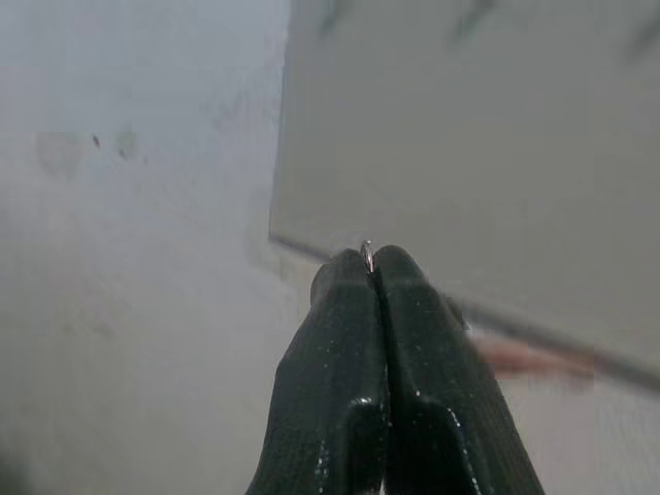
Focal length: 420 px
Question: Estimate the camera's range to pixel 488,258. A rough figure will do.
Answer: Close to 20 centimeters.

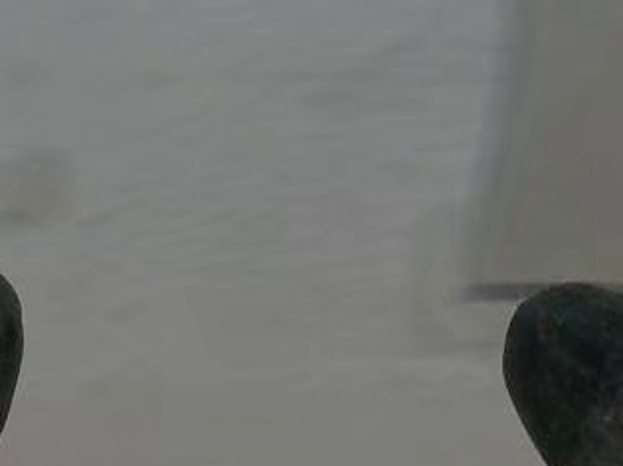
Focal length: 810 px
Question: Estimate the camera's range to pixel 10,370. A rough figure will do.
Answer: Close to 10 centimeters.

